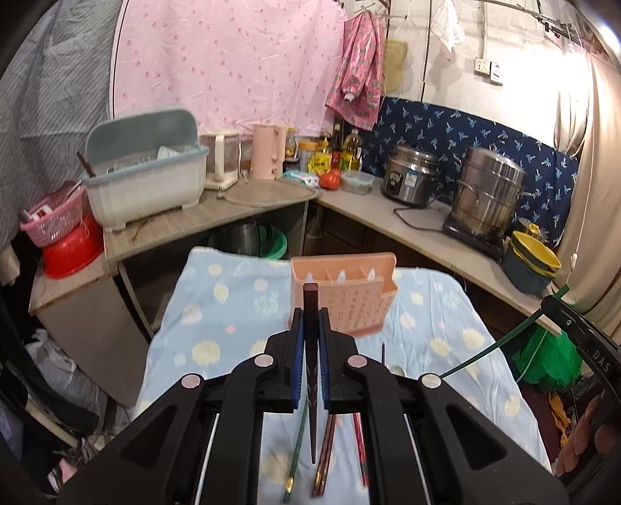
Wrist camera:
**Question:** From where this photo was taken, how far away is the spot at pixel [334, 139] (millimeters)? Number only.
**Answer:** 1208

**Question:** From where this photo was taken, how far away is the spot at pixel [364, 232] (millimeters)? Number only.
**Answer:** 986

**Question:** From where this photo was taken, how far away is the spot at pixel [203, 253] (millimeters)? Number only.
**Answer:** 569

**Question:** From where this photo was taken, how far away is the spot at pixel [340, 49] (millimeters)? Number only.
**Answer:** 1008

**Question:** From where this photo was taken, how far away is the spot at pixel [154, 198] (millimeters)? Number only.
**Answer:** 568

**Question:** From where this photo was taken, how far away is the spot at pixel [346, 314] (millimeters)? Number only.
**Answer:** 387

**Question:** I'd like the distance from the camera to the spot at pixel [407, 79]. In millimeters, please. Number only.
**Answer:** 1056

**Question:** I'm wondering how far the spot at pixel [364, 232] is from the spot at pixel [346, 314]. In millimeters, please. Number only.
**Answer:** 650

